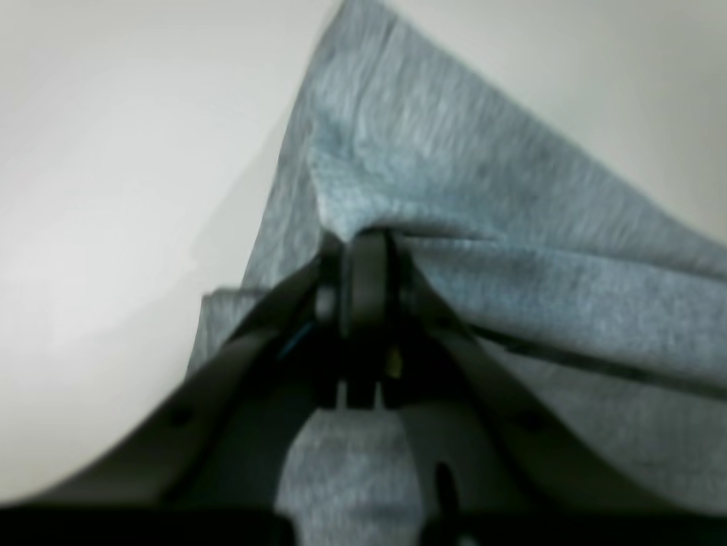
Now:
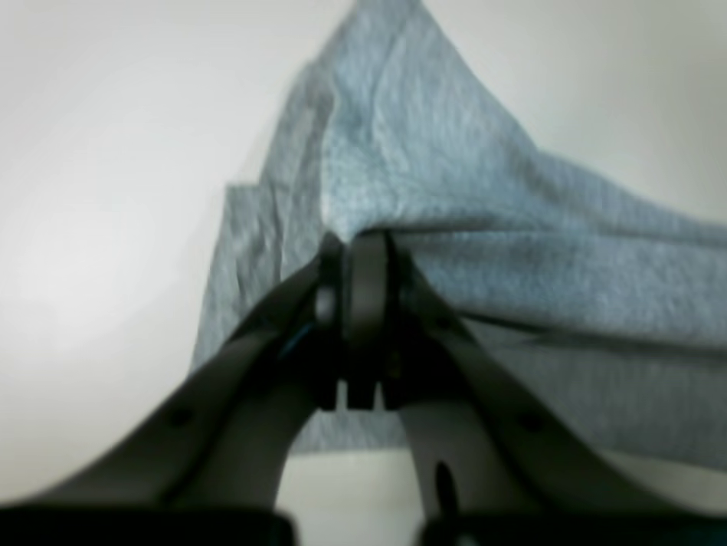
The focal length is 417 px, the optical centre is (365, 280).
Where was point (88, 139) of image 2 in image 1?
out of view
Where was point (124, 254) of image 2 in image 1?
[44, 392]
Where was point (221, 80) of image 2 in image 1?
[160, 190]
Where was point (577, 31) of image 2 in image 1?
[559, 124]
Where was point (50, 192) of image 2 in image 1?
out of view
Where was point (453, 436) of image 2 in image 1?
on the gripper
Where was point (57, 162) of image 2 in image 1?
out of view
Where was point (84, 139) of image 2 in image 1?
out of view
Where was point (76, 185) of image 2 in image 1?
out of view
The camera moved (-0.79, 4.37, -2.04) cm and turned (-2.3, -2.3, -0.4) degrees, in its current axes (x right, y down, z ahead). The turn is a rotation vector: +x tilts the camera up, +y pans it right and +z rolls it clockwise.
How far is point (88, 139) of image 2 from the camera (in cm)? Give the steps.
In image 1: out of view, so can't triangulate
Depth by eye ≈ 16.3 cm
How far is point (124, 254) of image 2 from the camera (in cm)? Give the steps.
In image 1: (44, 392)
Lens distortion: small
Without the rotation = (44, 392) rotated by (2.3, 2.3, 0.4) degrees = (72, 369)
Disparity in y = 369 − 254 = 115 px
Pixels from centre = 369 − 280 = 89 px
Depth = (focal length × move down − pixels from centre × move ahead) / disparity = (417 × 4.37 − 89 × (-2.04)) / 115 = (1822.29 − (-181.56)) / 115 = 2003.85 / 115 = 17.4 cm
